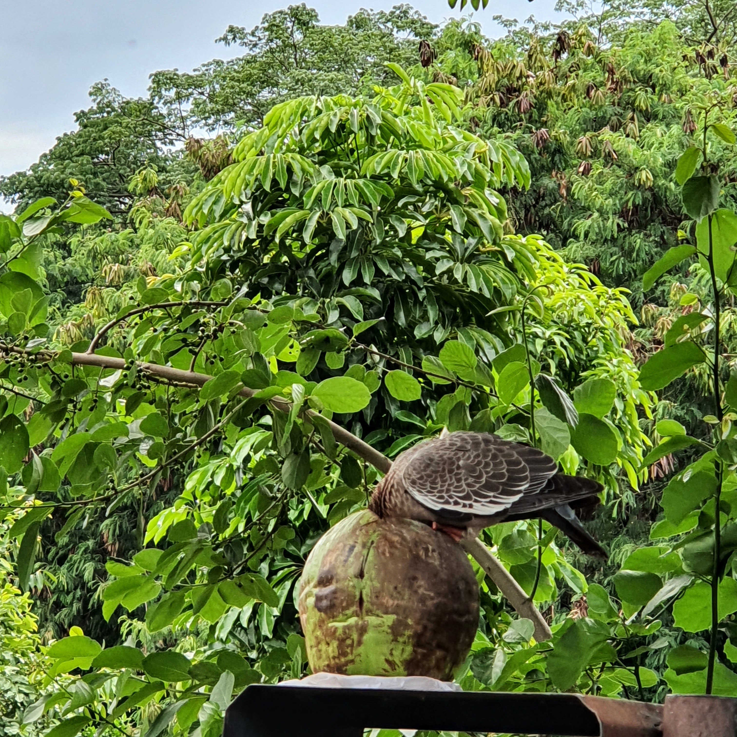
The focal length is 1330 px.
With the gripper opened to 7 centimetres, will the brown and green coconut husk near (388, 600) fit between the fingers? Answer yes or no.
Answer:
No.
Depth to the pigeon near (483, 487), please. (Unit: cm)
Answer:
134.3 centimetres.
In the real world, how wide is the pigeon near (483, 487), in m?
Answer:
0.103 metres.
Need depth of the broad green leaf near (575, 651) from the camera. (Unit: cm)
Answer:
140.0 centimetres.
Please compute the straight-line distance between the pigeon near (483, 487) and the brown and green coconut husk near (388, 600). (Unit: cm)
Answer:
14.9 centimetres.
